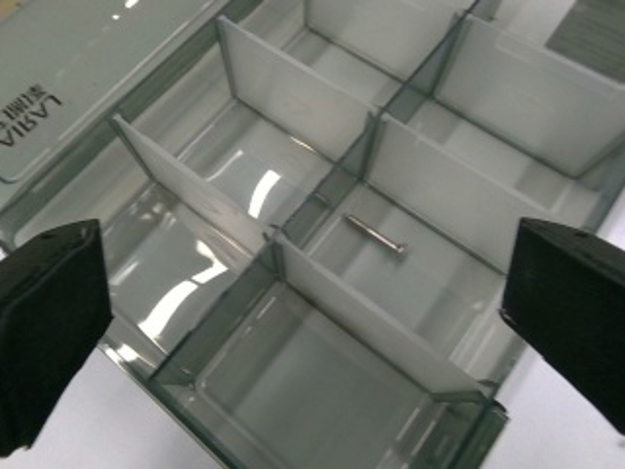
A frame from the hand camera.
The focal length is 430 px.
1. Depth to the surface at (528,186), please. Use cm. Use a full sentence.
The surface at (528,186) appears at a camera distance of 16.4 cm.
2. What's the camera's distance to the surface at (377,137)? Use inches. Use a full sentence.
From the viewpoint of this photo, the surface at (377,137) is 5.2 in away.
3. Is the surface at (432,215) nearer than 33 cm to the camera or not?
Yes
